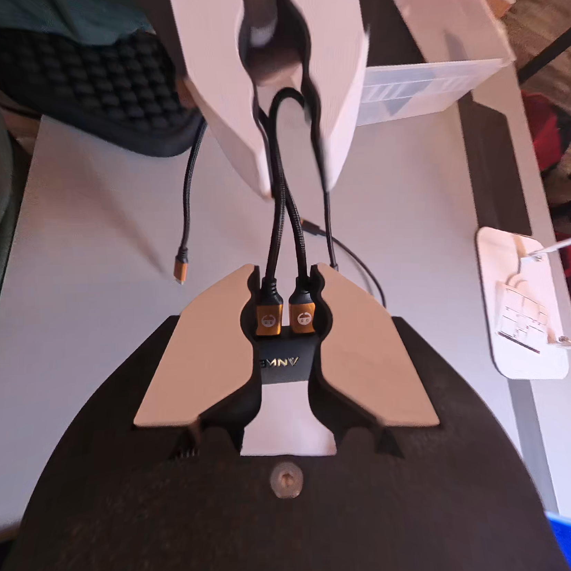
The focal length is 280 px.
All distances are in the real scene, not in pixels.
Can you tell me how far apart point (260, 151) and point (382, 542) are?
11.8cm

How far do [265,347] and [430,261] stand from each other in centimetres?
32.6

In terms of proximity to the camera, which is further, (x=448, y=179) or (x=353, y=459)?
(x=448, y=179)

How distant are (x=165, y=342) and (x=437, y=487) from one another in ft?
0.244

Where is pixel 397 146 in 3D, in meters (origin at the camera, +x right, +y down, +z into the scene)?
(0.165, -0.205, 0.408)

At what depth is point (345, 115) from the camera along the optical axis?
0.366 feet

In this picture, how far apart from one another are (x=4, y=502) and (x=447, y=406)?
11.35 inches

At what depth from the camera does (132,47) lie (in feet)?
0.903

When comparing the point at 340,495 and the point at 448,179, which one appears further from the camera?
the point at 448,179

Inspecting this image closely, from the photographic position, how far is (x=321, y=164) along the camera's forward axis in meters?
0.118

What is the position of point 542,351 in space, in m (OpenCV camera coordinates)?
(0.384, 0.098, 0.412)

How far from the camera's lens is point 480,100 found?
514mm

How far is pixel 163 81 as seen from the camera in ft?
0.917

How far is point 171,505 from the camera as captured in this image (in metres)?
0.046

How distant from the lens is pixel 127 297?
0.802ft

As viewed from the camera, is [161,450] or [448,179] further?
[448,179]

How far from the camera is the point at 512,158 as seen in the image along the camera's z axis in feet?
1.670

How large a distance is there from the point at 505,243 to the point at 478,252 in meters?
0.065

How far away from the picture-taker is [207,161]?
299 mm

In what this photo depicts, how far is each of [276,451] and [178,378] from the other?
22.8 cm

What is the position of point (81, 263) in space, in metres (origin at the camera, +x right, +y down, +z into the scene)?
(-0.175, -0.019, 0.238)
